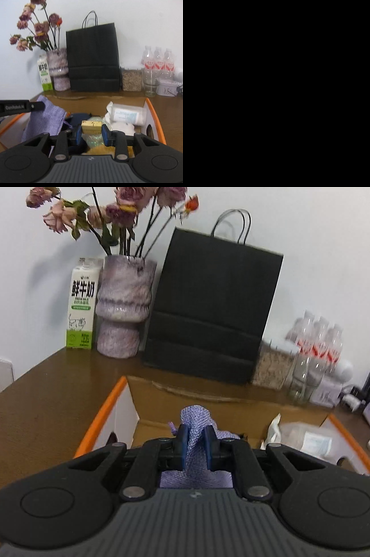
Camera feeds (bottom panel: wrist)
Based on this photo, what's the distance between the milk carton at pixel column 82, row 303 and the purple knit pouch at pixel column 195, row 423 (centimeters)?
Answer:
45.8 centimeters
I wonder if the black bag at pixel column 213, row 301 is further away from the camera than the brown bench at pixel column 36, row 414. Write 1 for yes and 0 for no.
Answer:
1
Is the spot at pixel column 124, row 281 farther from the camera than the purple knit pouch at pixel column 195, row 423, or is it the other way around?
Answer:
The spot at pixel column 124, row 281 is further.
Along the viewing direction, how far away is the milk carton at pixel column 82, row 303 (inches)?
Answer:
Estimated at 18.2 inches.
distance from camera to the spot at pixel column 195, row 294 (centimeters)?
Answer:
Depth: 44.2 centimeters.
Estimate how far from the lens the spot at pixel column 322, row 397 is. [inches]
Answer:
About 19.5 inches from the camera.
